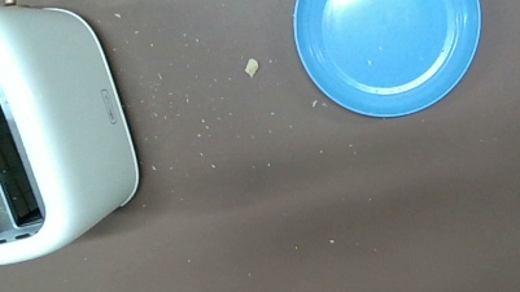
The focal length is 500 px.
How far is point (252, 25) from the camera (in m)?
0.557
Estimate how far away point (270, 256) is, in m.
0.611
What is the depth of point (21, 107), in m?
0.412
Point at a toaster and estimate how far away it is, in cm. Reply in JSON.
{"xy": [21, 72], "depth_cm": 41.1}
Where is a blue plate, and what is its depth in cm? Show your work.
Pixel: (388, 12)
Opposite edges: (295, 21), (480, 21)
Size in pixels = 480 - 295 = 185 px
True size ≈ 19.9 cm
Depth = focal length × true size / size in pixels = 500 × 19.9 / 185 = 53.8 cm
